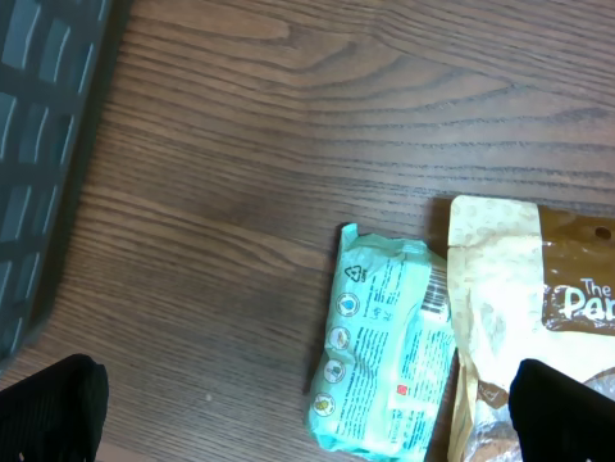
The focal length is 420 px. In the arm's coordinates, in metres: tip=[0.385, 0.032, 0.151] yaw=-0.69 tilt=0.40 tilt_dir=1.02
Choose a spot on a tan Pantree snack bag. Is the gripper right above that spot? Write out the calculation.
Tan Pantree snack bag: at (581, 289)
Where the gripper would land: (316, 273)
Error right in the image ≈ 0.125 m
Error up in the image ≈ 0.004 m
Image right, in the arm's axes = (cos(yaw), sin(yaw)) = (cos(-0.69), sin(-0.69)) = (0.771, -0.637)
Image up, in the arm's axes = (-sin(yaw), cos(yaw)) = (0.637, 0.771)
Move = error right · image right + error up · image up = 0.125 · (0.771, -0.637) + 0.004 · (0.637, 0.771) = (0.099, -0.077) m
New position = tip + move = (0.385, 0.032) + (0.099, -0.077) = (0.484, -0.045) m
Distance to move = √(0.099² + (-0.077)²) = 0.125 m
Lined up (within 0.02 m)? 0.125 ≥ 0.02, so no
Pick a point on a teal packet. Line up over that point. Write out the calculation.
Teal packet: at (382, 374)
Where the gripper would land: (316, 273)
Error right in the image ≈ 0.037 m
Error up in the image ≈ -0.050 m
Image right, in the arm's axes = (cos(yaw), sin(yaw)) = (cos(-0.69), sin(-0.69)) = (0.771, -0.637)
Image up, in the arm's axes = (-sin(yaw), cos(yaw)) = (0.637, 0.771)
Move = error right · image right + error up · image up = 0.037 · (0.771, -0.637) + (-0.050) · (0.637, 0.771) = (-0.003, -0.062) m
New position = tip + move = (0.385, 0.032) + (-0.003, -0.062) = (0.382, -0.030) m
Distance to move = √((-0.003)² + (-0.062)²) = 0.062 m
Lined up before the move (within 0.02 m)? 0.062 ≥ 0.02, so no
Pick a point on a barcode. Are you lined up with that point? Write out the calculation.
Barcode: at (433, 306)
Where the gripper would land: (316, 273)
Error right in the image ≈ 0.065 m
Error up in the image ≈ -0.013 m
Image right, in the arm's axes = (cos(yaw), sin(yaw)) = (cos(-0.69), sin(-0.69)) = (0.771, -0.637)
Image up, in the arm's axes = (-sin(yaw), cos(yaw)) = (0.637, 0.771)
Move = error right · image right + error up · image up = 0.065 · (0.771, -0.637) + (-0.013) · (0.637, 0.771) = (0.042, -0.051) m
New position = tip + move = (0.385, 0.032) + (0.042, -0.051) = (0.427, -0.019) m
Distance to move = √(0.042² + (-0.051)²) = 0.066 m
Lined up (within 0.02 m)? 0.066 ≥ 0.02, so no
